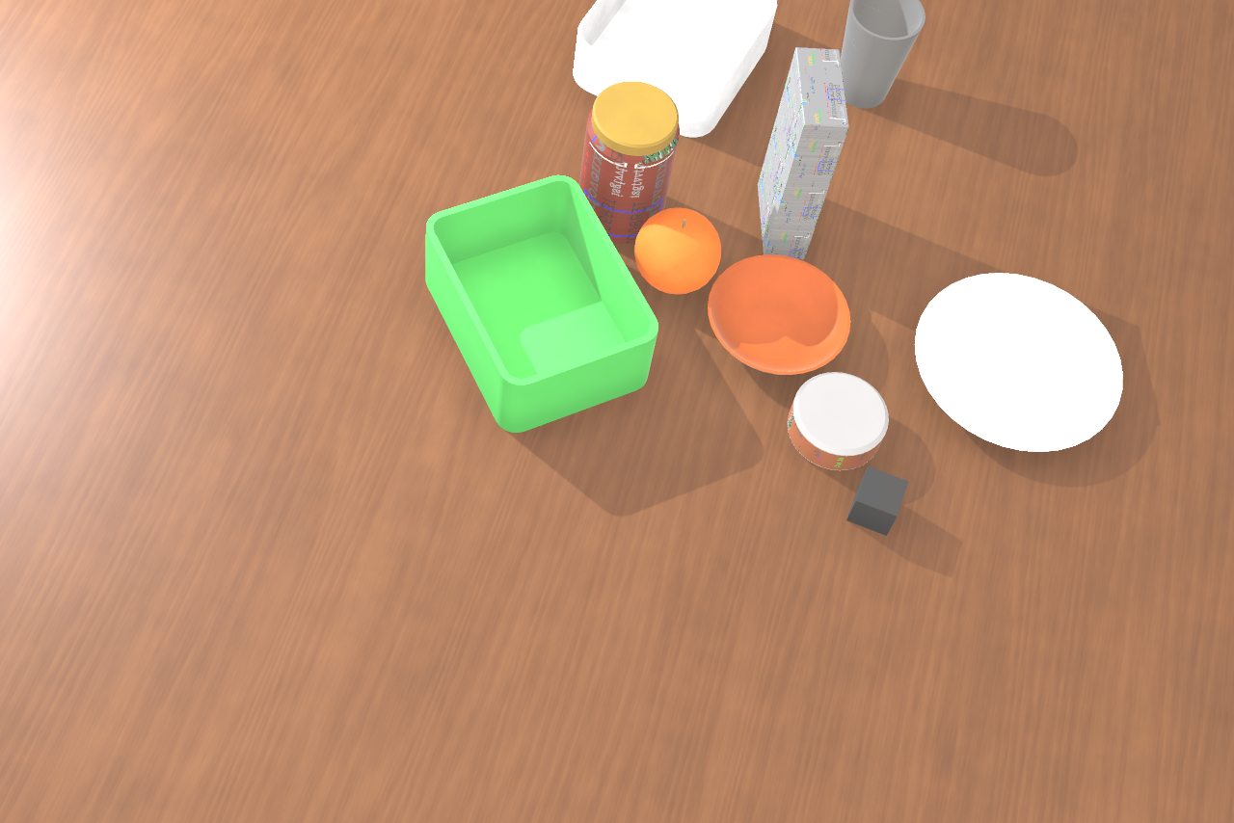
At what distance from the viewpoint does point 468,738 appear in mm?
1293

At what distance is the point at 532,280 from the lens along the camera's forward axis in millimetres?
1519

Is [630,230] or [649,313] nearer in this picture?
[649,313]

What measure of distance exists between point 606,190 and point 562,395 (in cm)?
20.2

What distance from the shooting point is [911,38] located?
1582 millimetres

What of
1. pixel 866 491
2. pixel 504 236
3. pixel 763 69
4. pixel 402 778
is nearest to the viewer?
pixel 402 778

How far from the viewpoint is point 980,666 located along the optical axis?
1370 millimetres

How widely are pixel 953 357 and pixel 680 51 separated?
0.432 meters

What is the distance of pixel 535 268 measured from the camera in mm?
1527

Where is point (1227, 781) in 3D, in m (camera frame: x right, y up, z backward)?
(0.495, -0.300, -1.340)

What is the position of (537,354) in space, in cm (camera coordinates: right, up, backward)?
(-7.1, 5.1, -147.9)

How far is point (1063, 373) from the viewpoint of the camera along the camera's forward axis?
60.08 inches

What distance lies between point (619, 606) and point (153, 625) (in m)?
0.374

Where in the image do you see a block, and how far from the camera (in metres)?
(877, 500), 1.398 metres

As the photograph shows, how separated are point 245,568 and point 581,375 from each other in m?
0.320

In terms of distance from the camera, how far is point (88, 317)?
145.4 cm

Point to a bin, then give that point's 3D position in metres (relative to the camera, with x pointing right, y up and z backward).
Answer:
(539, 303), at (-0.071, 0.099, -1.507)

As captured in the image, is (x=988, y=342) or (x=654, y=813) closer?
(x=654, y=813)

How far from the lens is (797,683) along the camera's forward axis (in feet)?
4.413
